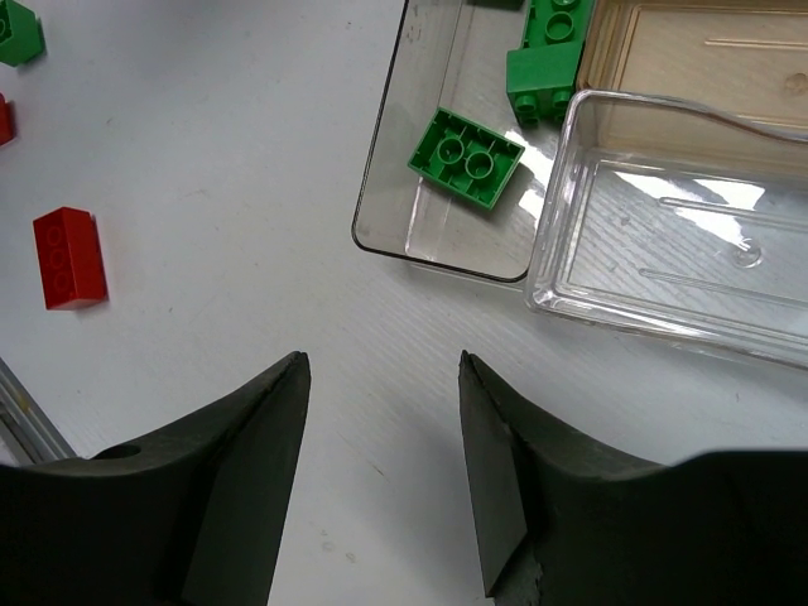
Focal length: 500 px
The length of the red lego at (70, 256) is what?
2.6 in
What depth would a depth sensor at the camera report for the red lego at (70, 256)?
12.7 in
